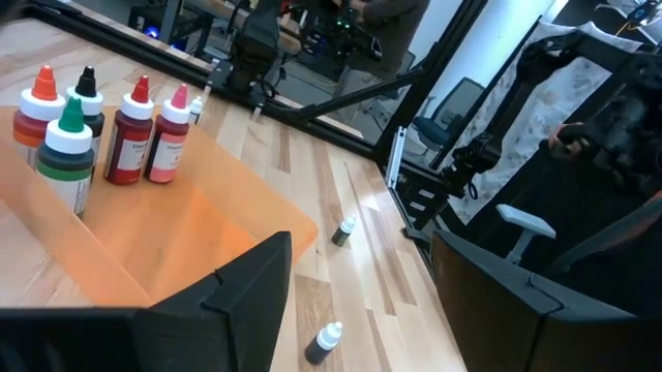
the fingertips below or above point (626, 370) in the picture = Above.
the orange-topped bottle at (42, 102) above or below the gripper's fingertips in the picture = Above.
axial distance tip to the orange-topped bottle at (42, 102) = 173 mm.
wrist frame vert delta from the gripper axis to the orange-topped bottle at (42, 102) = 30 mm up.
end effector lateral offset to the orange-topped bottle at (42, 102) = 241 mm left.
